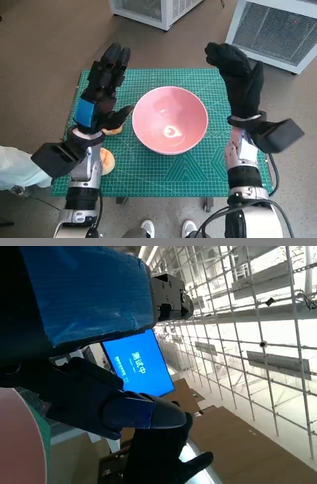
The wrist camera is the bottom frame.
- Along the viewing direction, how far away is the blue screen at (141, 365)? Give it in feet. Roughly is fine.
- Looks like 4 ft.
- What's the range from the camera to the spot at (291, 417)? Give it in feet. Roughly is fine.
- It's about 10 ft away.
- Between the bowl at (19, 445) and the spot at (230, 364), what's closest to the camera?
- The nearer one is the bowl at (19, 445).
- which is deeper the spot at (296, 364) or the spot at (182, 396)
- The spot at (182, 396) sits farther back.
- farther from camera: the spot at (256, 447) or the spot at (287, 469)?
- The spot at (256, 447) is more distant.
